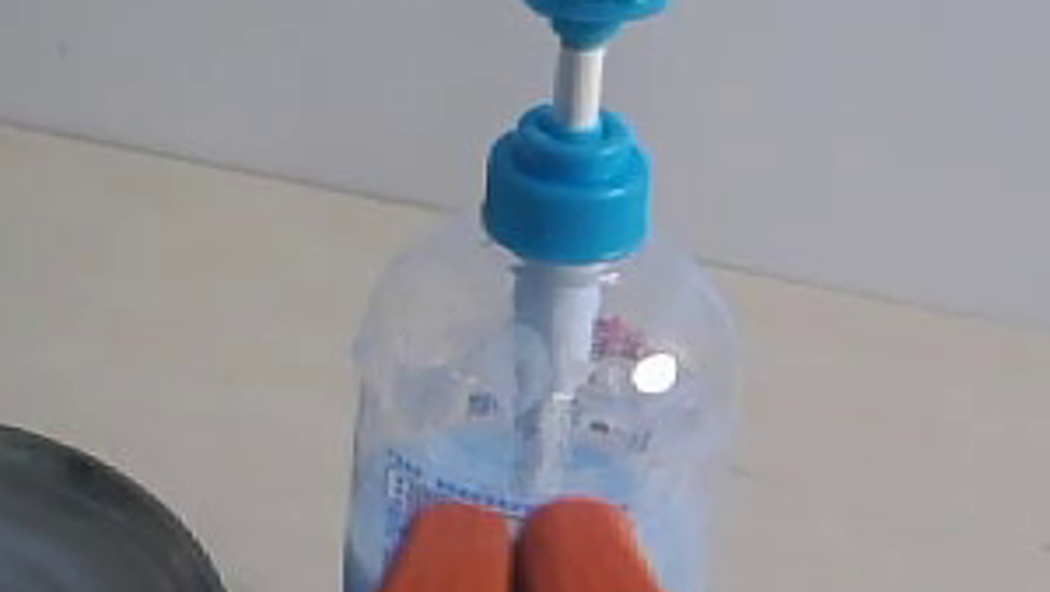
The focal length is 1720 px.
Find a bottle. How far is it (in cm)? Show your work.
Position in the image: (547, 355)
Opposite edges: (389, 269), (714, 288)
Apparent size = √((714 − 389)² + (288 − 269)²) = 326 px
True size ≈ 7.5 cm
Depth = focal length × true size ÷ apparent size = 1720 × 7.5 ÷ 326 = 39.6 cm
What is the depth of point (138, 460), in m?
0.608
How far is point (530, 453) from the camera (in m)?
0.361
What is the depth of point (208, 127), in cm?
78.7
